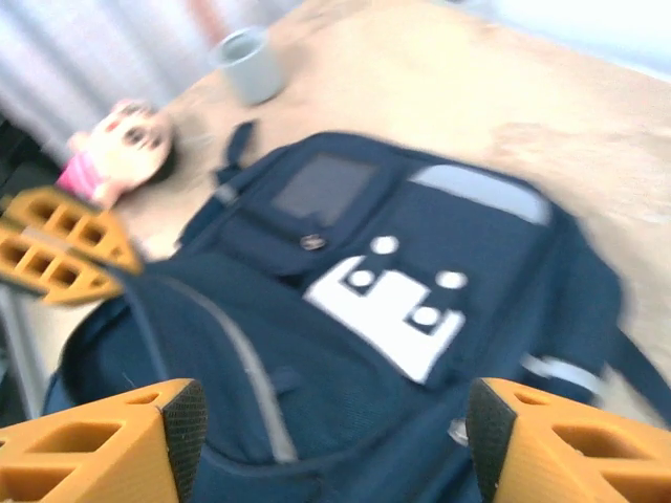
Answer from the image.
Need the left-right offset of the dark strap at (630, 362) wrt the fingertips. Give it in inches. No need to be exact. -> I'd say 9 inches to the right.
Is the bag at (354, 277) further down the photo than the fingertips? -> No.
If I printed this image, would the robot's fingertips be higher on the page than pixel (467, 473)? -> Yes.
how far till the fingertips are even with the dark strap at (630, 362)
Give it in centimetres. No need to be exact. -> Still 17 centimetres.
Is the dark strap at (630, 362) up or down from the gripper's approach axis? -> It's down in the gripper's frame.
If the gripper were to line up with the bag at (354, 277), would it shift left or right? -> right
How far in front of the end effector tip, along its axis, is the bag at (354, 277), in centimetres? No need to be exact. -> About 21 centimetres.
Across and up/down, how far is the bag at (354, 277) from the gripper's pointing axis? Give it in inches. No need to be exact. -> Shift 1 inch to the right and 4 inches down.
